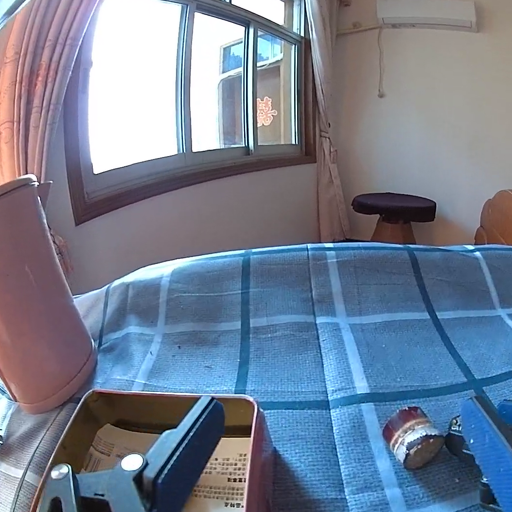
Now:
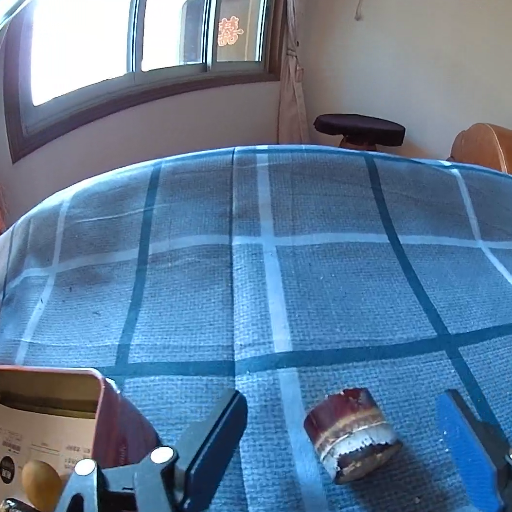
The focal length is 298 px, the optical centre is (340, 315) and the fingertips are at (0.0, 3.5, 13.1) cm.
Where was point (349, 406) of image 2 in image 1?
[411, 415]
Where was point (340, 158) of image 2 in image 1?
[389, 253]
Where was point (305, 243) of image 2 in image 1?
[369, 321]
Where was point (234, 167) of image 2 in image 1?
[310, 262]
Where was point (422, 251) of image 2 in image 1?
[454, 323]
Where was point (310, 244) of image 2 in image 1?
[373, 322]
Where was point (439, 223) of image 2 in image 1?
[467, 299]
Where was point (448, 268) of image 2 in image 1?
[474, 333]
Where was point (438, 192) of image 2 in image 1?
[465, 273]
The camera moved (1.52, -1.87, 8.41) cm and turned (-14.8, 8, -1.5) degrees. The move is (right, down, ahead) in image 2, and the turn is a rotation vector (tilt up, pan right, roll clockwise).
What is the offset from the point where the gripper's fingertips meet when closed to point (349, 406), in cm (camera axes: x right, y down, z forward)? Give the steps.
In image 1: (411, 415)
Lens distortion: too large to triangulate
Estimated depth ≈ 11.4 cm
Right of the camera = (x − centre x) × depth ÷ focal length = (349 − 340) × 11.4 ÷ 298 = 0.3 cm
Down from the camera = (y − centre y) × depth ÷ focal length = (406 − 315) × 11.4 ÷ 298 = 3.5 cm
Offset = (right, down, depth) − fingertips = (0.3, 3.5, 11.4) − (0.0, 3.5, 13.1) = (0.3, 0.0, -1.7) cm
Between the fingers? yes
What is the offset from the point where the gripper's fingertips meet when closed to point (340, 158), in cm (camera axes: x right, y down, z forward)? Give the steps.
In image 1: (389, 253)
Lens distortion: too large to triangulate
Estimated depth ≈ 25.5 cm
Right of the camera ≈ -0.1 cm
Down from the camera ≈ -14.9 cm
Offset = (right, down, depth) − fingertips = (-0.1, -14.9, 25.5) − (0.0, 3.5, 13.1) = (-0.1, -18.4, 12.4) cm
Between the fingers? no
